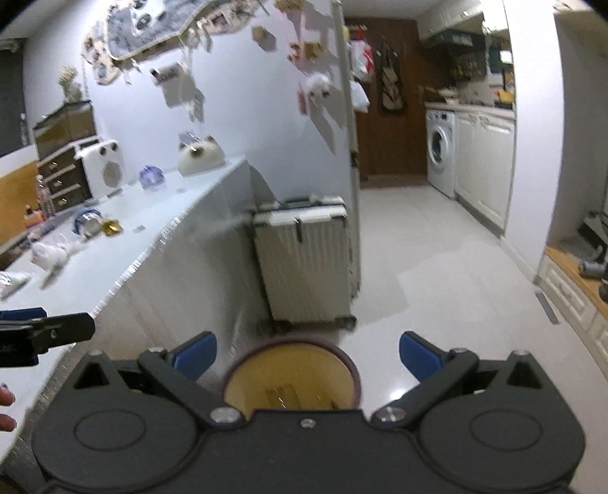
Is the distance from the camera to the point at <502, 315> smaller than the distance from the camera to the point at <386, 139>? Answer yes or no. yes
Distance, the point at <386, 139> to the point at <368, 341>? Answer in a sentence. My estimate is 251.2 cm.
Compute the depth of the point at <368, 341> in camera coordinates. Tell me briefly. Roughly 114.8 cm.
